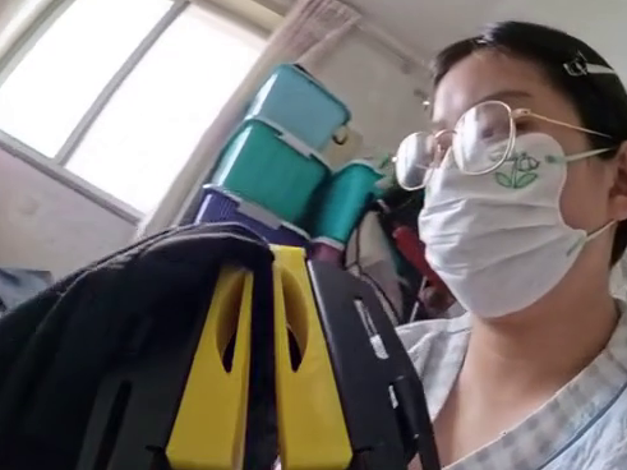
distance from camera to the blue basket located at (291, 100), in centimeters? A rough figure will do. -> Roughly 134cm.
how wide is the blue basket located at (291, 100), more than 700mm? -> no
